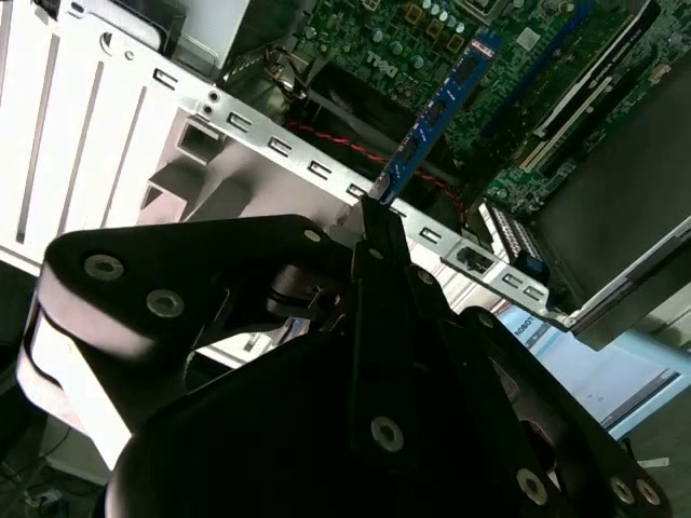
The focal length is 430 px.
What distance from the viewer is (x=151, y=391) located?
70mm

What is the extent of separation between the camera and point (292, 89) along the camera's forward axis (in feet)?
0.909

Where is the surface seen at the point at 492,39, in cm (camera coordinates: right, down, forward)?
(5.2, -7.6, 14.8)

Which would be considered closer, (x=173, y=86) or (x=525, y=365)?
(x=525, y=365)

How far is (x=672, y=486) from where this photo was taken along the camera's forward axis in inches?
73.34

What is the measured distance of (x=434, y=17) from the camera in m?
0.304

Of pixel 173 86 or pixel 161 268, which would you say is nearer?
pixel 161 268

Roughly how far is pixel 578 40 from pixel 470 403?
28.7 centimetres

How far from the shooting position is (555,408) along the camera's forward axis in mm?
97

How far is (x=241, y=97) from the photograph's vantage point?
23.9 centimetres

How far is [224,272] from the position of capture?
9.0 cm

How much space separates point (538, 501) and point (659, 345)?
473 mm

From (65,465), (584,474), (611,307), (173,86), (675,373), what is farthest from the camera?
(65,465)

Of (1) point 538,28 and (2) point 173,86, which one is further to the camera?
(1) point 538,28

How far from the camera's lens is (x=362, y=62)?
0.325m

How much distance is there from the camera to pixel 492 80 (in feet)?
1.061

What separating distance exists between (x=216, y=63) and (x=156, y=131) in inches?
8.30

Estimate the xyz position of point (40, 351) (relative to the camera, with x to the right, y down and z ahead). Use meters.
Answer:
(-0.058, 0.018, 0.080)

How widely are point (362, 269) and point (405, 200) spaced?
0.117 meters

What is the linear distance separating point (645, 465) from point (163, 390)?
235.2 cm

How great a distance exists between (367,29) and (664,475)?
2.333 meters

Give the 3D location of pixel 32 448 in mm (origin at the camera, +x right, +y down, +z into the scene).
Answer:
(-1509, 931, 2051)

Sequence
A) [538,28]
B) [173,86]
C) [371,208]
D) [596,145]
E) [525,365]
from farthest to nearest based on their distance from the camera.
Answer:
[596,145]
[538,28]
[173,86]
[371,208]
[525,365]
